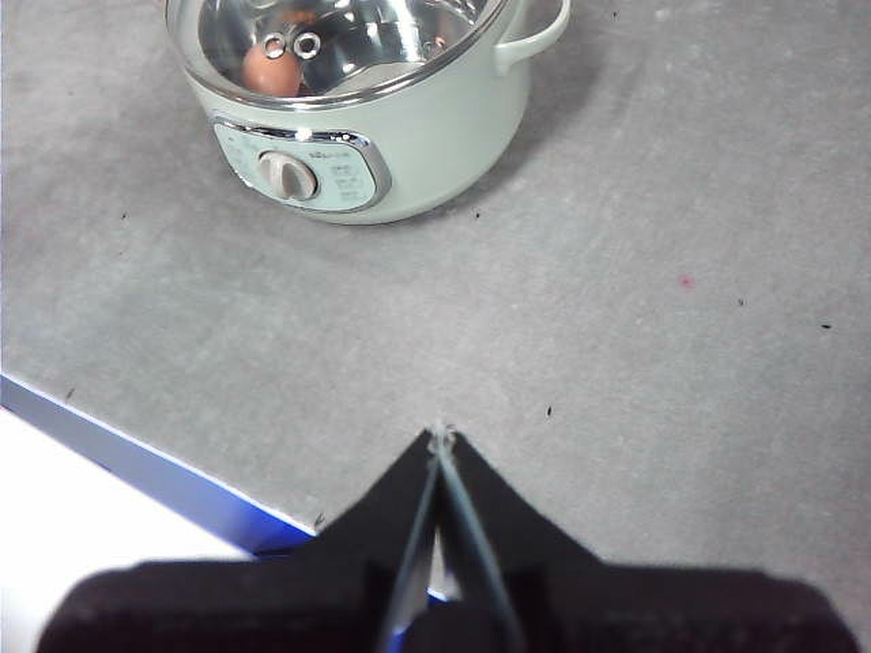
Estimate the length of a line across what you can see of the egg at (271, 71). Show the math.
Actual span ≈ 4.4 cm
Opposite edges: (242, 63), (300, 80)
Span in the image = √((300 − 242)² + (80 − 63)²) = 60 px
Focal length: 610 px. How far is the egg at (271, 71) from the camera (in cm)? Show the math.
Distance = focal length × actual span / span in the image = 610 × 4.4 / 60 = 44.7 cm
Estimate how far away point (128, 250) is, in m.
0.495
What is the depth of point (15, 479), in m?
0.420
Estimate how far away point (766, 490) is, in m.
0.354
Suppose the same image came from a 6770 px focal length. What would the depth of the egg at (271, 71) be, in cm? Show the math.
Distance = focal length × actual span / span in the image = 6770 × 4.4 / 60 = 496.5 cm
